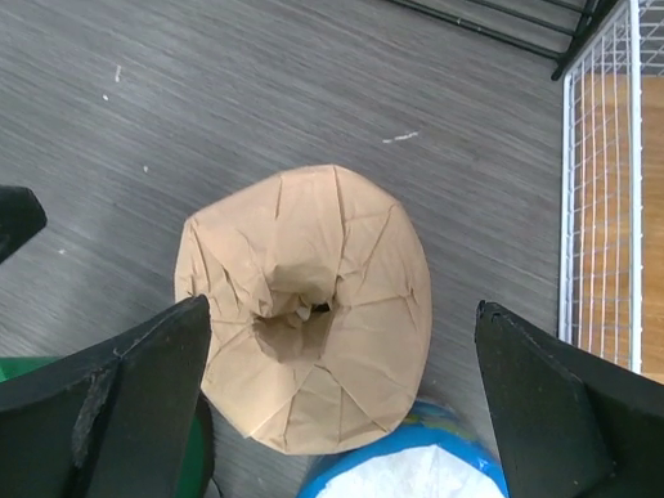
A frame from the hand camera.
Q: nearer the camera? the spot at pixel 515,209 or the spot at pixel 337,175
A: the spot at pixel 337,175
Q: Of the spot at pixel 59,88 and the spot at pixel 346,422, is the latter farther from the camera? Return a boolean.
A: false
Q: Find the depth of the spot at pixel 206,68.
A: 12.7 inches
